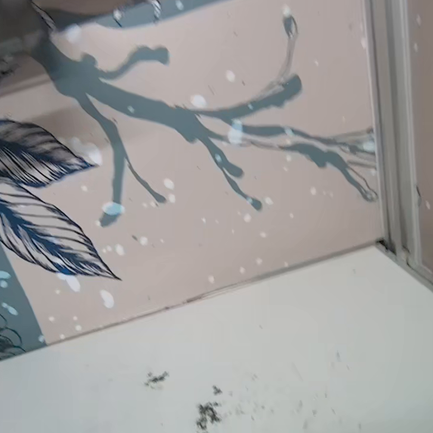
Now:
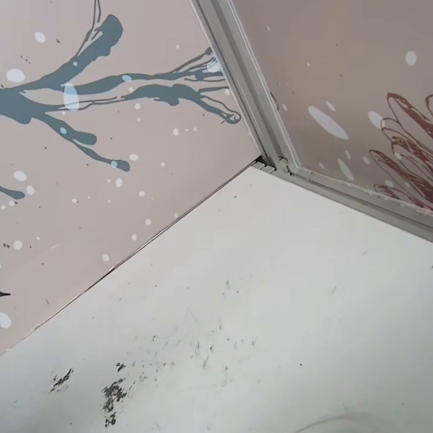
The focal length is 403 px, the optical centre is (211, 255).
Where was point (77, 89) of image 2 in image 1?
[244, 127]
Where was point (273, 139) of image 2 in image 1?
[402, 228]
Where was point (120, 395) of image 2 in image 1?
[215, 418]
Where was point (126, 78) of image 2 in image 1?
[288, 131]
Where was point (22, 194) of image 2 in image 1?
[164, 199]
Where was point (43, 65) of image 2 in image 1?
[223, 99]
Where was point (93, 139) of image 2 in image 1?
[240, 173]
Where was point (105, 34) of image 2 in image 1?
[285, 89]
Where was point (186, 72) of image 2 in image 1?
[343, 143]
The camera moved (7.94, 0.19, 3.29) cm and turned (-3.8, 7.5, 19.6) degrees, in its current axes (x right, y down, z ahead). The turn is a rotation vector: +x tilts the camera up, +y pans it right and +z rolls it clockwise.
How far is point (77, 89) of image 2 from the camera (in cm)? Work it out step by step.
Match in image 1: (244, 127)
Lens distortion: small, but non-square pixels can throw off triangulation
Depth ≈ 51.1 cm
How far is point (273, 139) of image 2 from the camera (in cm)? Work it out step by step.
Match in image 1: (402, 228)
Lens distortion: small, but non-square pixels can throw off triangulation
Depth ≈ 59.5 cm
